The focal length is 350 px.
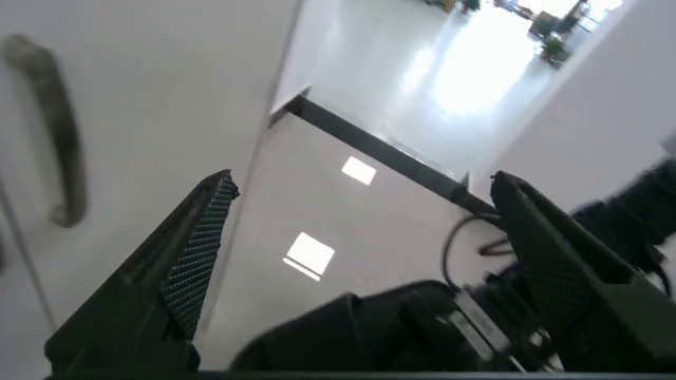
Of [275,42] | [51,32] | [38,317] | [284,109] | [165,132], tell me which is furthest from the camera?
[284,109]

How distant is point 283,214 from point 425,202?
2.234ft

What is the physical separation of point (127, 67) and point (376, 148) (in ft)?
4.99

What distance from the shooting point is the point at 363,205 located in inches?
52.67

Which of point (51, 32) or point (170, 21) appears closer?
point (51, 32)

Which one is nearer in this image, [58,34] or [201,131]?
[58,34]

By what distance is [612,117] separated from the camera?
1.09 m

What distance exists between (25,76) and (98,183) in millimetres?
79

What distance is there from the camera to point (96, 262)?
0.24 meters

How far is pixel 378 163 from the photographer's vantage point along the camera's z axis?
1.58 m

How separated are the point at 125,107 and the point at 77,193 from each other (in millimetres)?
62

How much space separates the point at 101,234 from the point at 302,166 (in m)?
1.12

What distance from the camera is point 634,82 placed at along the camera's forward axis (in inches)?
40.09

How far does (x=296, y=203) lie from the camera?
1.21 metres

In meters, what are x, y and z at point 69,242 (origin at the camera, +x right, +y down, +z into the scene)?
(-0.164, 0.029, 0.211)

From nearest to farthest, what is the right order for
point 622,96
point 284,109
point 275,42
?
point 275,42
point 622,96
point 284,109

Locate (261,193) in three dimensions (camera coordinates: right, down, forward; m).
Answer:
(-0.254, -0.005, 1.178)

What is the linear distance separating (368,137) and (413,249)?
2.087 ft

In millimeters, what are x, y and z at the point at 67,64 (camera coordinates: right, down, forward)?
(-136, -66, 173)

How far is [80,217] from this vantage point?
0.688 ft

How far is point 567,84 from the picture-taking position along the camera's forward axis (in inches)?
44.77

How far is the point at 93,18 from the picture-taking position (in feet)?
0.59

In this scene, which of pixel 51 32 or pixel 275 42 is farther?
pixel 275 42
